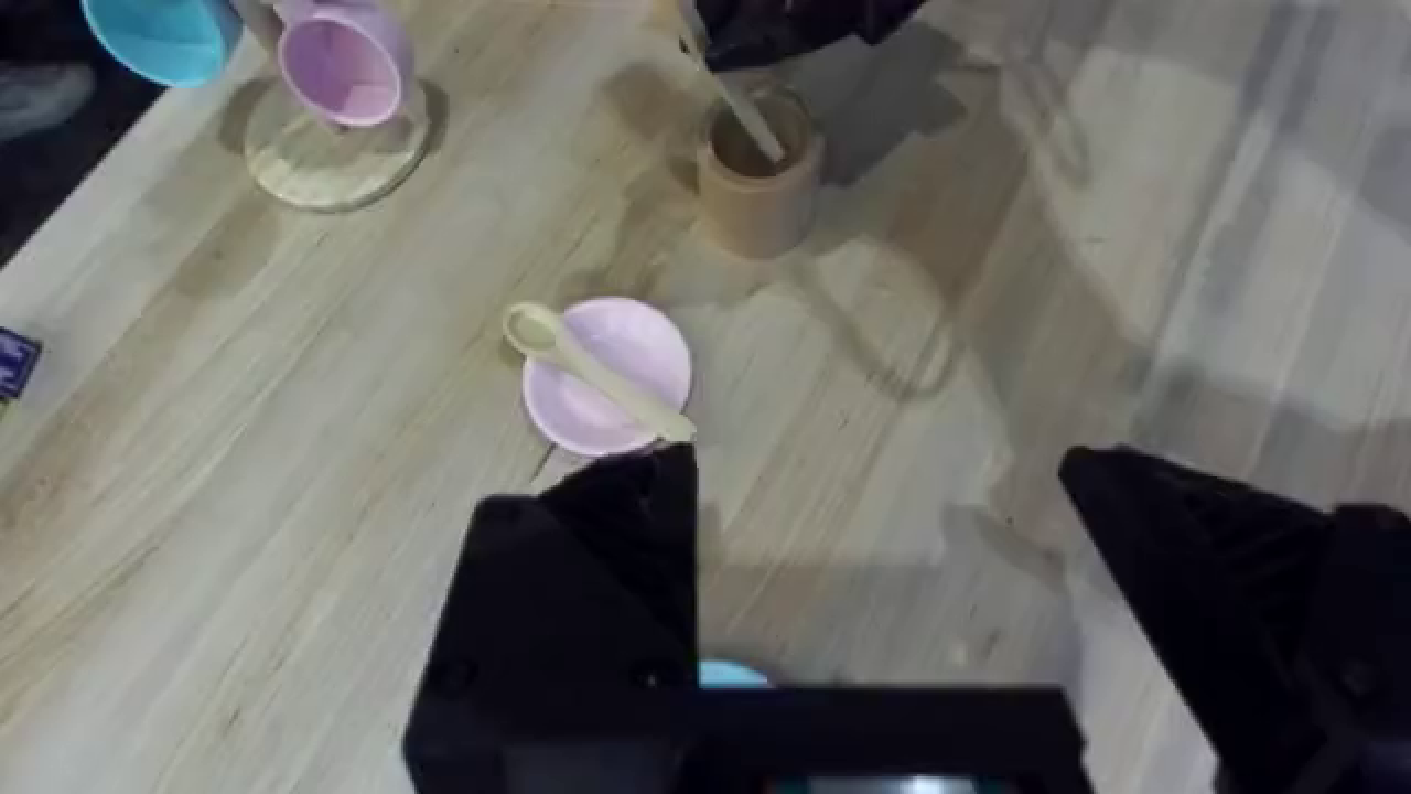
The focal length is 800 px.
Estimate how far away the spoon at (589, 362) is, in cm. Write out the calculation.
Physical size ≈ 10.8 cm
Edge pixels: (504, 311), (693, 426)
Size in pixels = √((693 - 504)² + (426 - 311)²) = 221 px
Distance = focal length · physical size / size in pixels = 800 · 10.8 / 221 = 39.1 cm
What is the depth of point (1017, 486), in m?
0.358
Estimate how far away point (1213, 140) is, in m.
0.411
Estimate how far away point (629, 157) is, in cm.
42.8
